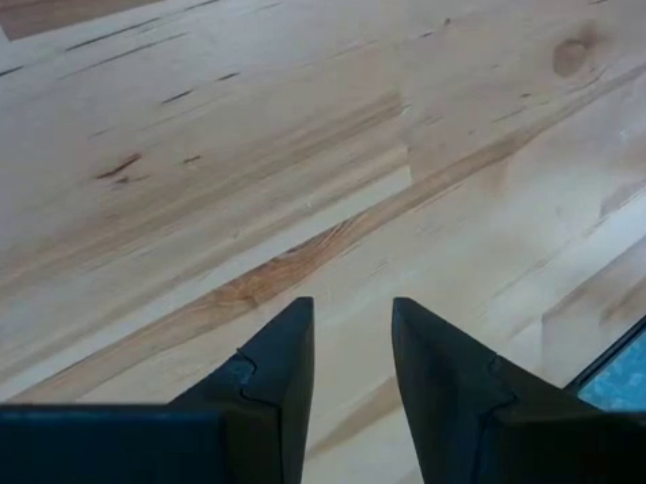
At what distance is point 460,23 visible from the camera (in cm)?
17.2

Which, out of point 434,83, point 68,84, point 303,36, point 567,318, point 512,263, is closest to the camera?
point 68,84

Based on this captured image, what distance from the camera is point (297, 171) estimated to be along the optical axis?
15.6 cm

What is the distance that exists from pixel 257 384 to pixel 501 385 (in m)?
0.04

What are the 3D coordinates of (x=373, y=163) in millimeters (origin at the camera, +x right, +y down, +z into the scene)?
(20, -31, 172)

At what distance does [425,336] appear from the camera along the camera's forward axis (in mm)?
84

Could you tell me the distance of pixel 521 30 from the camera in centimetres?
19.1

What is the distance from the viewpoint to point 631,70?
0.813ft

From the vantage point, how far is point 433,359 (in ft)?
0.25

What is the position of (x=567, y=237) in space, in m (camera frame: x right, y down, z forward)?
(0.152, -0.003, 0.273)

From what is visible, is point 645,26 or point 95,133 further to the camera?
point 645,26

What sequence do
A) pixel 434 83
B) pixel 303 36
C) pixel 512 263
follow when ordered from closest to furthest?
1. pixel 303 36
2. pixel 434 83
3. pixel 512 263

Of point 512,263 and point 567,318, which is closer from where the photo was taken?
point 512,263

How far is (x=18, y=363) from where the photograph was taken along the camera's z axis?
0.13m

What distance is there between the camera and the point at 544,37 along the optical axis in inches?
7.90

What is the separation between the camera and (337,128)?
0.16 meters

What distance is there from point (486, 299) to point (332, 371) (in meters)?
0.10

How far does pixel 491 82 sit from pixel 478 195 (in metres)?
0.05

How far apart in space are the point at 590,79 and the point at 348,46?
0.15m

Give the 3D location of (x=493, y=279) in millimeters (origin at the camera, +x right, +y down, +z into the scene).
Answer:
(94, 21, 245)

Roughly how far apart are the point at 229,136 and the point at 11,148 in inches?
2.27

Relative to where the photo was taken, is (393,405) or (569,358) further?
(569,358)
